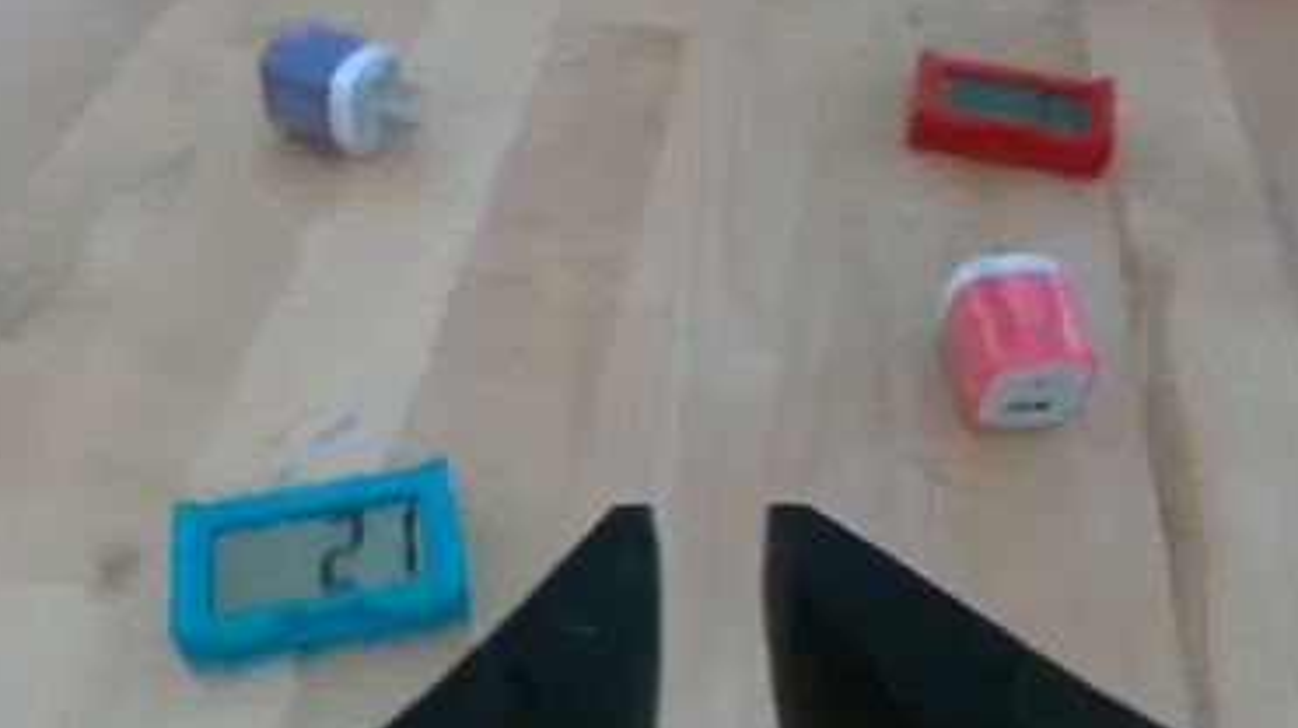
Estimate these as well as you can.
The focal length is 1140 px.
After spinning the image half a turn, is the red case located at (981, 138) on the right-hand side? No.
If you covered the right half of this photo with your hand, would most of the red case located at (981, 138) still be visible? No.
